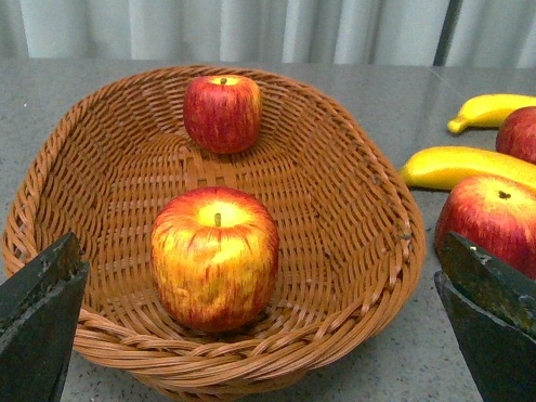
Query: Set the gripper width for the red apple @ (x=222, y=104): how wide is it? Answer in millimetres. No need to be exact. Spell it out.
Result: sixty-eight millimetres
